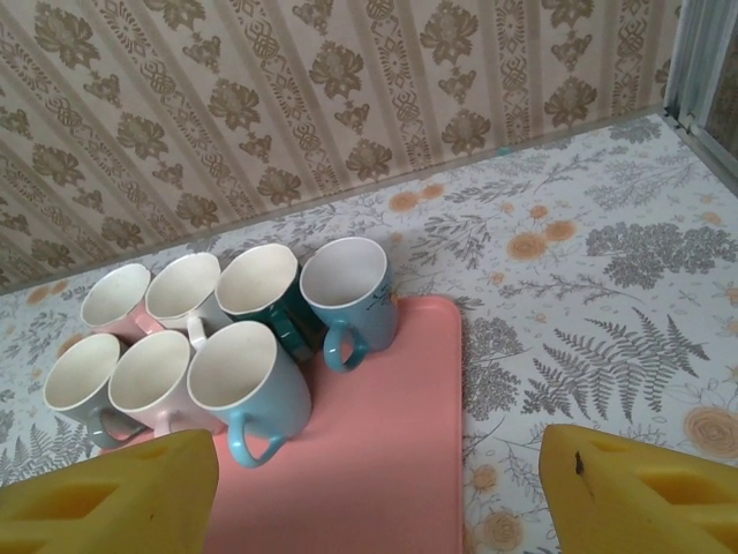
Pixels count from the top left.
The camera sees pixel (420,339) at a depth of 45.5 centimeters.
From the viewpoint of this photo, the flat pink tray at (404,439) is 39.6 centimeters away.
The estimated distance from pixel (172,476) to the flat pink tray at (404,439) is 34.4 centimeters.
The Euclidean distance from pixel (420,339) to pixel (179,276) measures 25.9 centimeters.
